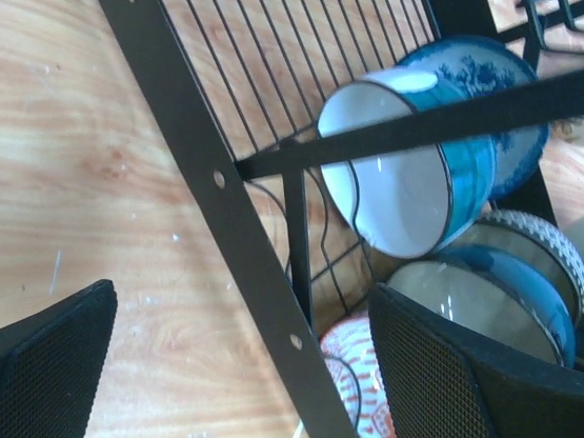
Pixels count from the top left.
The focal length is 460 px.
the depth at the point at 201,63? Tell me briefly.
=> In camera coordinates, the point at 201,63 has a depth of 291 millimetres.
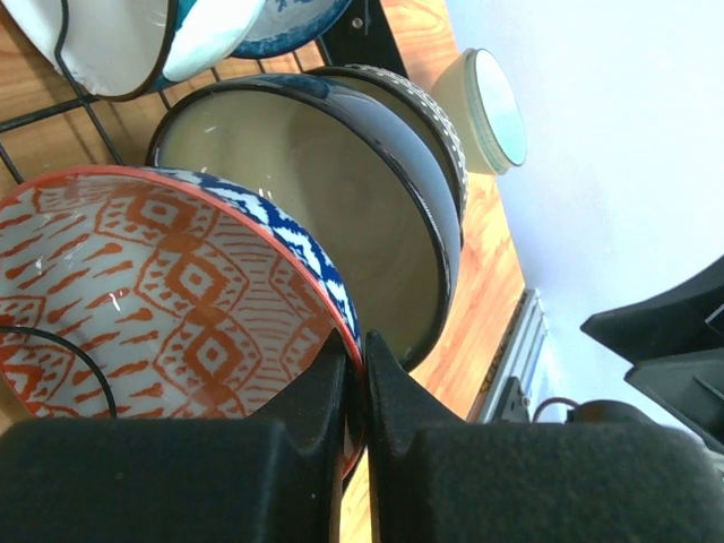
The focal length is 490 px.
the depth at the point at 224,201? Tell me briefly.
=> In camera coordinates, the point at 224,201 has a depth of 113 millimetres.
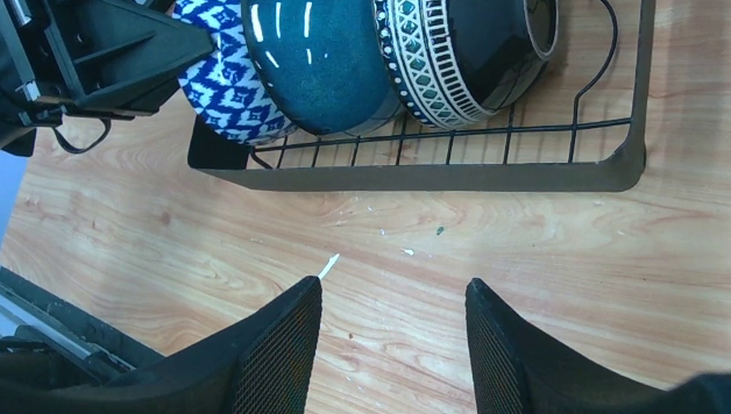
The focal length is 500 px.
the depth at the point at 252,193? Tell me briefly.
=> In camera coordinates, the point at 252,193 has a depth of 428 millimetres.
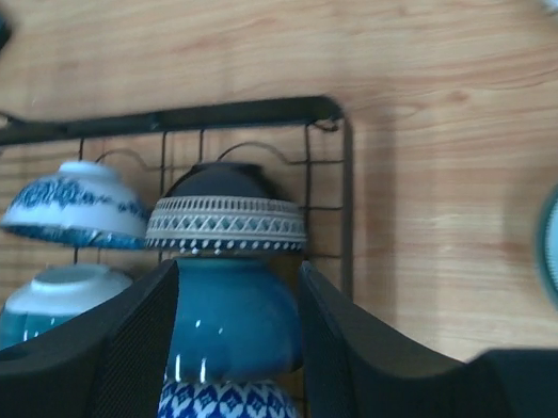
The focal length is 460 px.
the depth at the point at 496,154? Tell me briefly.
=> In camera coordinates, the point at 496,154 has a depth of 336 millimetres.
